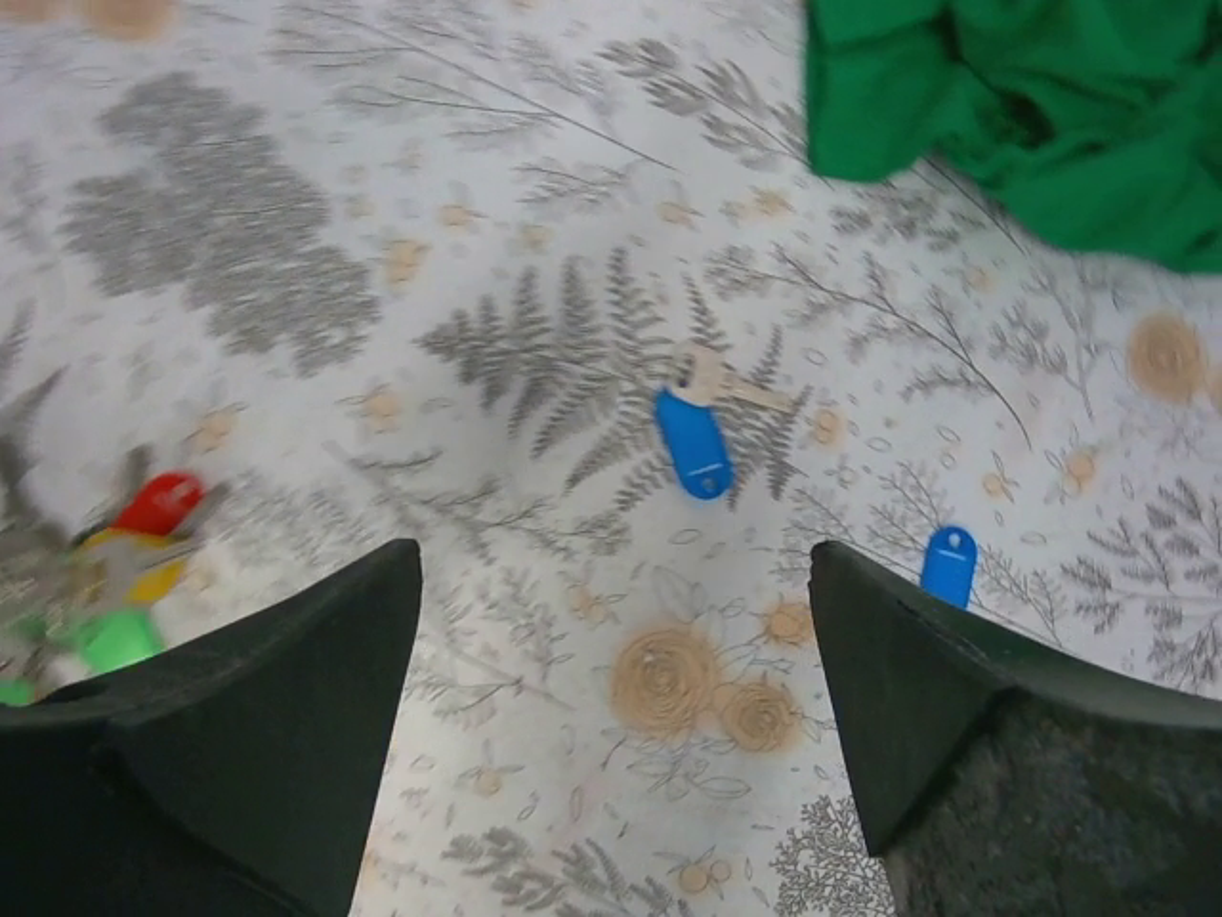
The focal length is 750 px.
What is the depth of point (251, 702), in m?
0.082
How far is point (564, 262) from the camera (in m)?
0.298
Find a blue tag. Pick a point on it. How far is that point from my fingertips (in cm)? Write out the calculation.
Where the fingertips would meet: pixel (614, 560), depth ≈ 14.9 cm
Blue tag: pixel (694, 440), depth ≈ 29.5 cm
Forward = object depth - fingertip depth = 29.5 - 14.9 = 14.6 cm
Right of the fingertips ≈ 3.1 cm
Down from the fingertips ≈ -2.9 cm
Distance = sqrt(forward^2 + right^2 + down^2) = sqrt(14.6^2 + 3.1^2 + (-2.9)^2) = 15.2 cm
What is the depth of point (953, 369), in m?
0.316
